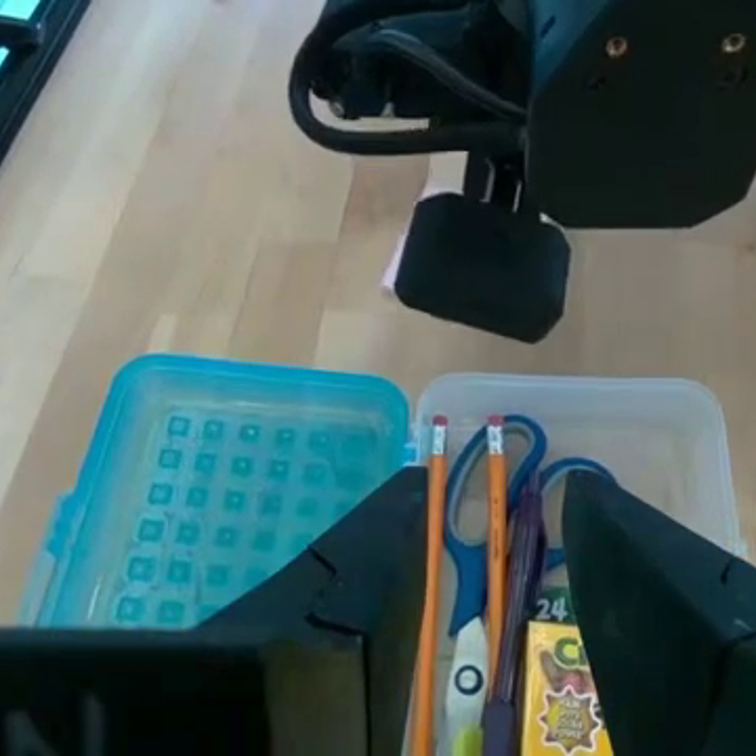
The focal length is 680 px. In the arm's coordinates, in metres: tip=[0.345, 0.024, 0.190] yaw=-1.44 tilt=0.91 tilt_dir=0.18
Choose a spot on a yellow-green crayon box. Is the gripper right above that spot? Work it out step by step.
Yellow-green crayon box: at (559, 694)
Where the gripper would land: (494, 682)
Gap right in the image ≈ 0.022 m
Gap up in the image ≈ -0.006 m
Image right, in the arm's axes = (cos(yaw), sin(yaw)) = (cos(-1.44), sin(-1.44)) = (0.130, -0.991)
Image up, in the arm's axes = (-sin(yaw), cos(yaw)) = (0.991, 0.130)
Move = gap right × image right + gap up × image up = 0.022 × (0.130, -0.991) + (-0.006) × (0.991, 0.130) = (-0.003, -0.023) m
Goal = tip + move = (0.345, 0.024) + (-0.003, -0.023) = (0.342, 0.001) m
Length of the move = √((-0.003)² + (-0.023)²) = 0.023 m
Lined up (within 0.02 m)? 0.023 ≥ 0.02, so no
